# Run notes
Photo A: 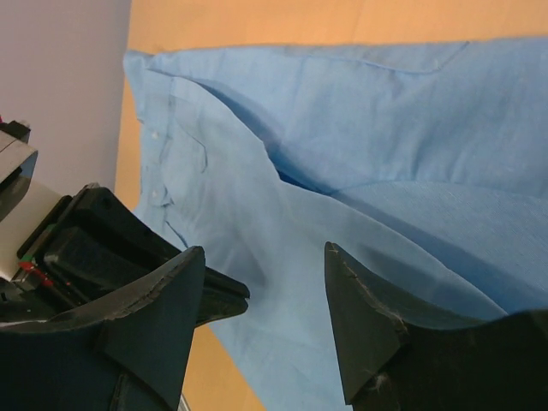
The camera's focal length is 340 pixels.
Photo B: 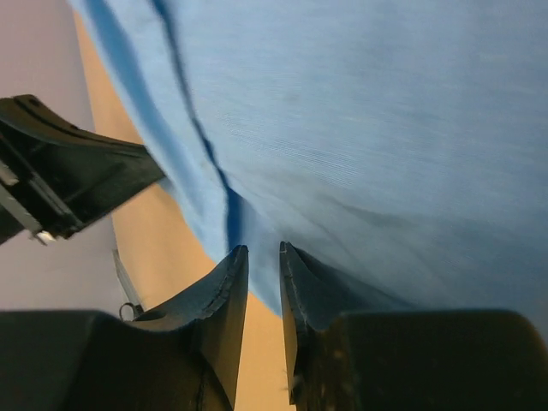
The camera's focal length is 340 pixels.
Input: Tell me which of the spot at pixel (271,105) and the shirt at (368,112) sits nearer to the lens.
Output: The shirt at (368,112)
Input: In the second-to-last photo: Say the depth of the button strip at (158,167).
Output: About 45.9 centimeters
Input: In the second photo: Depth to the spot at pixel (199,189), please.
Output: About 18.8 centimeters
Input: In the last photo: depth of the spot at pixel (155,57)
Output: About 16.4 centimeters
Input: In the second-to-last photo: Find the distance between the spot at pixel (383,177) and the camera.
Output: About 17.5 centimeters
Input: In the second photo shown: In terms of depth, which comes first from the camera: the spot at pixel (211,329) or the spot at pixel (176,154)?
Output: The spot at pixel (211,329)
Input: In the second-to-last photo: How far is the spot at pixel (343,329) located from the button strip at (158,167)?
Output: About 40.5 centimeters
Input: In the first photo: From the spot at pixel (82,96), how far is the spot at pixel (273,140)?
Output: About 52.6 centimeters
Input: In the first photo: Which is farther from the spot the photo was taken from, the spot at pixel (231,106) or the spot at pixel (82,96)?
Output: The spot at pixel (82,96)
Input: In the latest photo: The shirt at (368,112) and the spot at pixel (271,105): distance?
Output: About 4.0 centimeters
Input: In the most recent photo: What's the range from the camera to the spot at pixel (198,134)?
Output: About 16.5 centimeters
